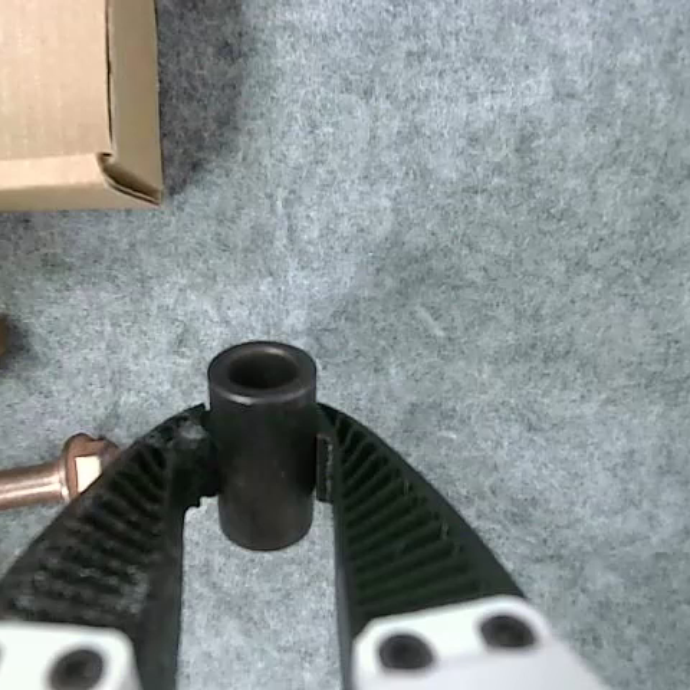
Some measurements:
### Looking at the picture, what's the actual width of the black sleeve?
0.018 metres

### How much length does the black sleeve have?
0.041 metres

